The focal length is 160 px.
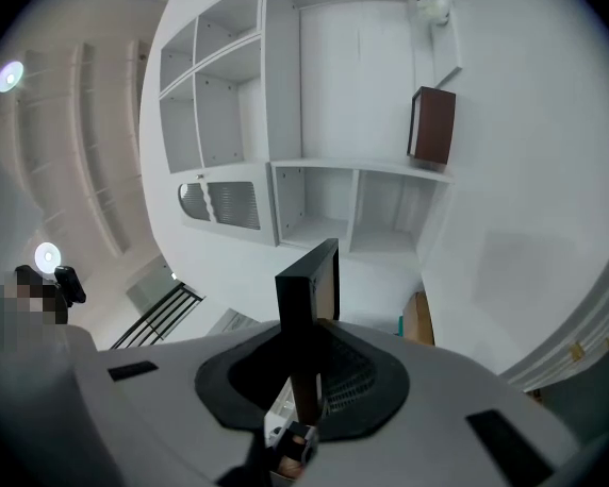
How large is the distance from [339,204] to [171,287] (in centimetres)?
336.7

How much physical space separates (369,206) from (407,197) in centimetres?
15.8

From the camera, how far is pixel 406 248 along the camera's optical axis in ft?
1.74

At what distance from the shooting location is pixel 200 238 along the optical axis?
4.271 ft

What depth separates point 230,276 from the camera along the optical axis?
1.43 metres

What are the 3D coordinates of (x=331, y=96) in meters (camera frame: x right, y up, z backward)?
(0.102, 0.566, -0.482)

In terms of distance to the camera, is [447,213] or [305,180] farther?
[305,180]

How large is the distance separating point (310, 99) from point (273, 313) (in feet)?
5.35

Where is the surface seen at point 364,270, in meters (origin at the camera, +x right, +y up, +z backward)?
(0.316, -0.144, -0.809)

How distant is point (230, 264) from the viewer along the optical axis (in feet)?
4.28

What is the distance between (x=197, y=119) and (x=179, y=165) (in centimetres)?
35.2

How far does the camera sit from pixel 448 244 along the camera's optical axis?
313 mm

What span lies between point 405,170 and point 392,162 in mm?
242

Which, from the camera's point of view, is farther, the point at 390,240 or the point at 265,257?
the point at 265,257

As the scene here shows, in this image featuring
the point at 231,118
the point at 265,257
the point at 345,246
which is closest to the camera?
the point at 345,246

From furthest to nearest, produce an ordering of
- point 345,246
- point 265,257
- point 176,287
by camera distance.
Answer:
point 176,287, point 265,257, point 345,246

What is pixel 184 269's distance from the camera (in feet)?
6.51

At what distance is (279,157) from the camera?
0.50 meters

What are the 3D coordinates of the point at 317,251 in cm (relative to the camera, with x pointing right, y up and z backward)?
(1.1, -0.6, -12.8)

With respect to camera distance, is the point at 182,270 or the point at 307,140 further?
the point at 182,270

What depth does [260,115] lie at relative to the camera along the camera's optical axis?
60.0cm

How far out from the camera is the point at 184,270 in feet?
6.60

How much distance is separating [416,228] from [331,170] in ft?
1.36
